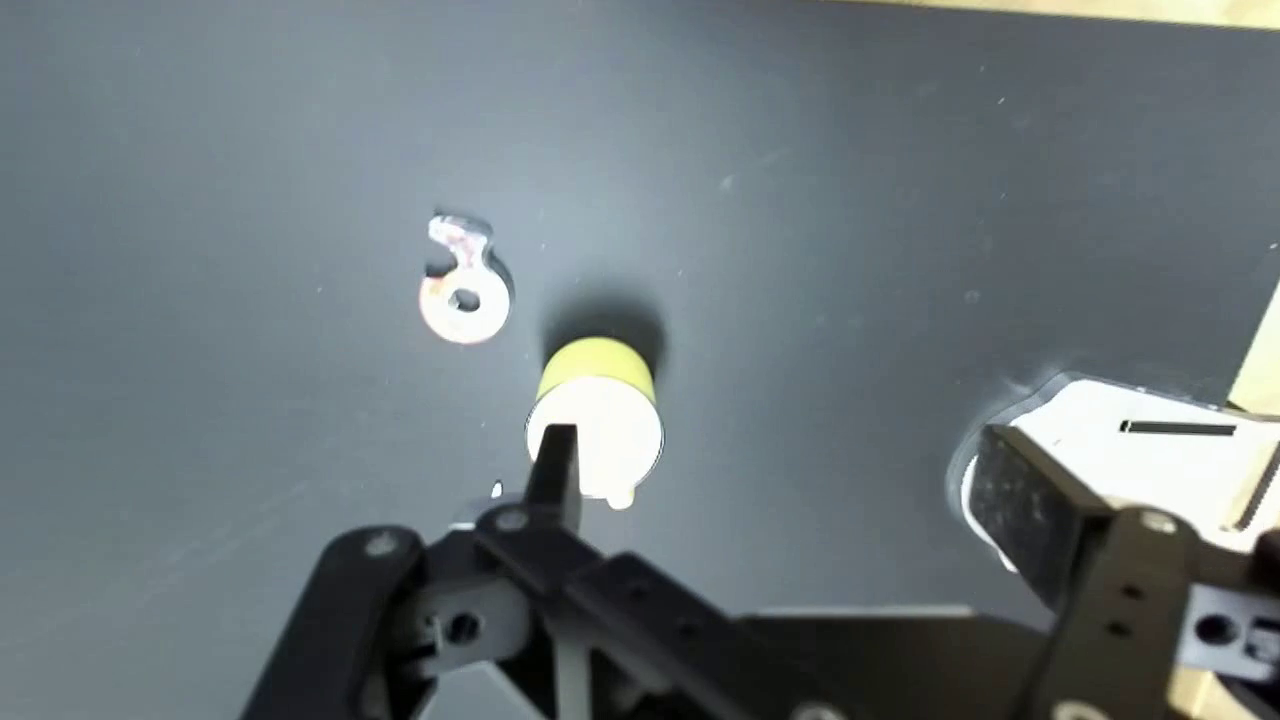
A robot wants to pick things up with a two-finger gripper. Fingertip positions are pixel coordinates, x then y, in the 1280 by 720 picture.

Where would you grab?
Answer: [[412, 269], [526, 294]]

